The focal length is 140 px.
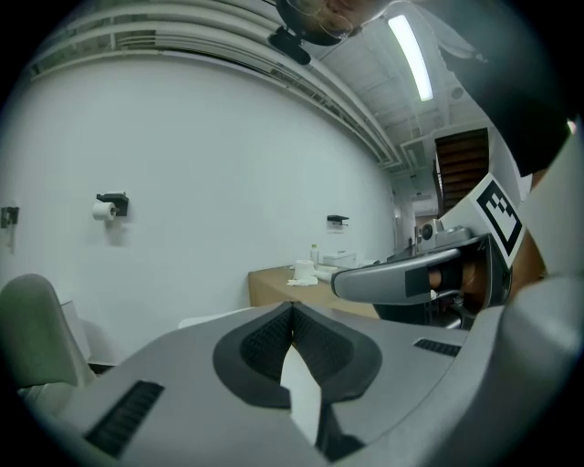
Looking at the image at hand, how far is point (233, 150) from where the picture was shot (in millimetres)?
847

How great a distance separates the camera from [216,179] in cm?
78.5

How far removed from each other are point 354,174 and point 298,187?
1184mm

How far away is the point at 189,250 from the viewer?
68.1 centimetres

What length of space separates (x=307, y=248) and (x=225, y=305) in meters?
0.784

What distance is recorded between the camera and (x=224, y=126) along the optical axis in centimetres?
79.9

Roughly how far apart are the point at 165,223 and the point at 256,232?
0.564 m

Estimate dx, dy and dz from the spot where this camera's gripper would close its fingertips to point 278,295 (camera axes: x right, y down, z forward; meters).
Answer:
(-0.056, 0.199, 0.439)

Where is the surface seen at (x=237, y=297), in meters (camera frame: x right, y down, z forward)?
(-0.344, 0.414, 0.828)

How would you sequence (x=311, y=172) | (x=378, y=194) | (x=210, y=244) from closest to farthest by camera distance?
(x=210, y=244) → (x=311, y=172) → (x=378, y=194)

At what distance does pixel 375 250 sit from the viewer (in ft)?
7.028

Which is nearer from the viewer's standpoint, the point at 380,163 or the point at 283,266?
the point at 283,266

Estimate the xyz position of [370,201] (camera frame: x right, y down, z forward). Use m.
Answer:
(1.372, -0.575, 2.130)

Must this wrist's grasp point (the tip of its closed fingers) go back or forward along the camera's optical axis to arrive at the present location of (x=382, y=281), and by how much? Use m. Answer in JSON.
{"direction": "back", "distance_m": 0.021}

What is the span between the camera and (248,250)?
0.896 meters

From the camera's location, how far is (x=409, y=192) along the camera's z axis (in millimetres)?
3398

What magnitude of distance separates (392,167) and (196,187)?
4249 mm

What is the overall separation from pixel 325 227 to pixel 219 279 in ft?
3.423

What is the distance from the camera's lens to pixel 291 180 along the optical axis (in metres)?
1.142

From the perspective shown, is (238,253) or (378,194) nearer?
(238,253)

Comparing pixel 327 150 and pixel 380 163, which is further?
pixel 380 163

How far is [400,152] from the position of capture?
2.374 metres

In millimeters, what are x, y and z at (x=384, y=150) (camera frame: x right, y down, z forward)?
(1832, -1634, 2140)

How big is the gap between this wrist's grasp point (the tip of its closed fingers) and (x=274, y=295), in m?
0.522

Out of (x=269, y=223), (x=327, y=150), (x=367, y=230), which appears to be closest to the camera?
(x=269, y=223)

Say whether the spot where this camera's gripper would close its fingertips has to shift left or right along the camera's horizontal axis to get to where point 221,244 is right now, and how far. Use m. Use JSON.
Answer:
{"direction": "left", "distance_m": 0.430}

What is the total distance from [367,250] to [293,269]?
4.921ft
